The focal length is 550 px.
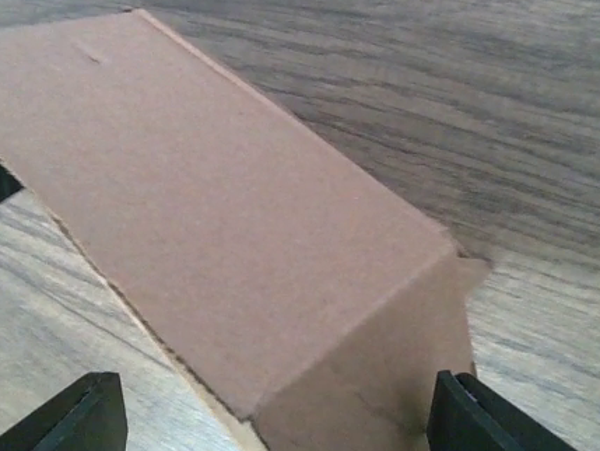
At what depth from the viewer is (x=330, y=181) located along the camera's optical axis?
10.6 cm

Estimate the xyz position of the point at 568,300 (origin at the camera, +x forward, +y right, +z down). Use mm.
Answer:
(195, 93, 26)

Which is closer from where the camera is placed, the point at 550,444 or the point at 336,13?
the point at 550,444

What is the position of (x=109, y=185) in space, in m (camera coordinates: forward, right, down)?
(0.095, -0.034, -0.007)

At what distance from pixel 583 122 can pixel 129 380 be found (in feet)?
0.715

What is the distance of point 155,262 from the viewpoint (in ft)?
0.279

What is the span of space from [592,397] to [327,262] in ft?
0.476

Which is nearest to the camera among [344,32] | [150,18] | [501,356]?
[150,18]

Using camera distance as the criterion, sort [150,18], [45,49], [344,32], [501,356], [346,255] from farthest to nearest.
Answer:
[344,32]
[501,356]
[150,18]
[45,49]
[346,255]

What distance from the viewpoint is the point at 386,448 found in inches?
3.80

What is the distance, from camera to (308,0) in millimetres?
242

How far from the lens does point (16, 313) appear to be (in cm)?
28.0

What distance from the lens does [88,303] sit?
0.264m

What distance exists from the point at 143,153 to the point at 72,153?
0.013 meters

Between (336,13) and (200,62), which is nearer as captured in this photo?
(200,62)

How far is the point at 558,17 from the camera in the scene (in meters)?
0.206

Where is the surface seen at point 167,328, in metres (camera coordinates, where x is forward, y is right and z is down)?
(0.077, -0.019, 0.015)

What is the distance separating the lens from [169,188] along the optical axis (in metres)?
0.097

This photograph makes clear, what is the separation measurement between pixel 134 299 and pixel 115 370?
7.65 inches

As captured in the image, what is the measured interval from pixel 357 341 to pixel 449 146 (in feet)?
0.484

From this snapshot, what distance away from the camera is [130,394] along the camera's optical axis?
0.251 meters

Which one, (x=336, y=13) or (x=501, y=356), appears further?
(x=336, y=13)
